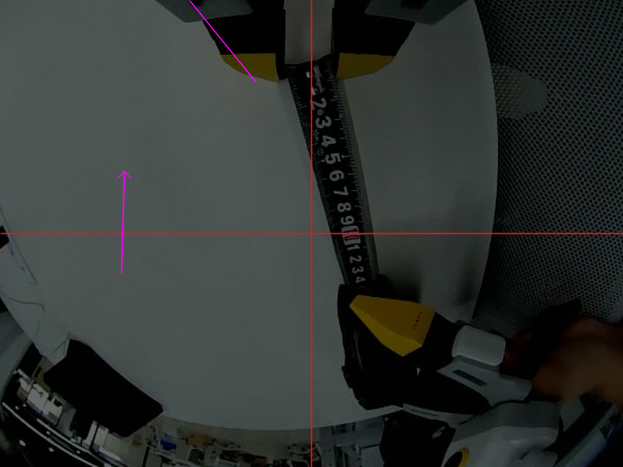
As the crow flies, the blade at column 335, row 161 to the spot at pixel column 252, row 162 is 5.2 cm.
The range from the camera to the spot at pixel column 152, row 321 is 21.5 cm.
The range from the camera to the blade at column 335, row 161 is 12.2 cm.
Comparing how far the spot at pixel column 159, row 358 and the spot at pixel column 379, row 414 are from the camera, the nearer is the spot at pixel column 159, row 358.
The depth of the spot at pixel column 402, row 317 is 13.7 cm.
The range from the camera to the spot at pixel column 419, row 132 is 13.5 cm.
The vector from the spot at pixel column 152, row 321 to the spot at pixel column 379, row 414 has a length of 42.5 cm.
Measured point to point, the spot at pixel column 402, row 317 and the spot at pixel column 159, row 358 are 29.7 cm apart.
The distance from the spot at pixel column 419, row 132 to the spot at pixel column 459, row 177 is 4.7 cm.
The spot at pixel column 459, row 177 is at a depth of 15.1 cm.
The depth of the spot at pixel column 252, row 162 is 14.2 cm.
